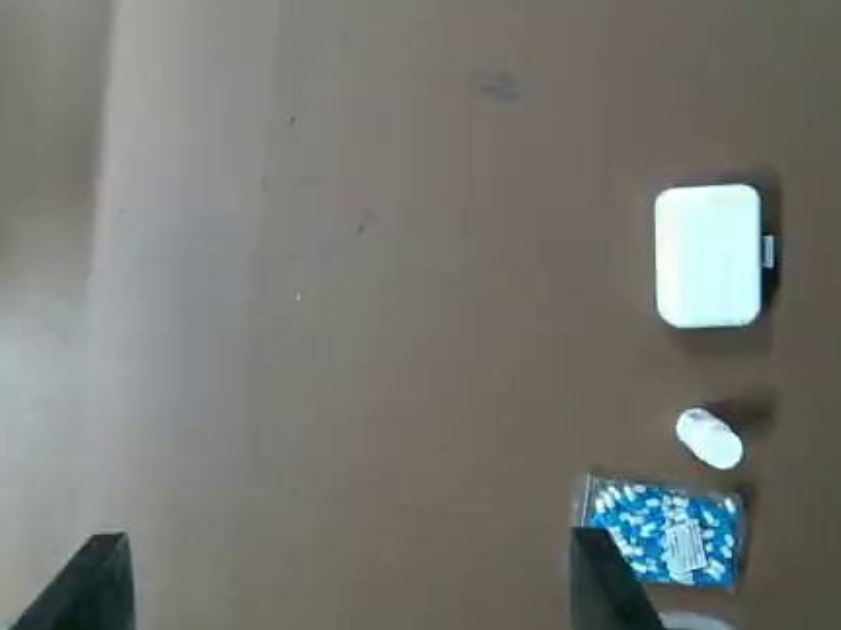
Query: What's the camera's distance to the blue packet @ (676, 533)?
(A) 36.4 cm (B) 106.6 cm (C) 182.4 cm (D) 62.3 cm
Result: D
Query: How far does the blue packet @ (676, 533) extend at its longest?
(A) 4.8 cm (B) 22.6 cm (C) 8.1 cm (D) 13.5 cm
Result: D
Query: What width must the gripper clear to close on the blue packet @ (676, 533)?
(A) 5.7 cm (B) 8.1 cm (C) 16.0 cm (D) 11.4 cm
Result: B
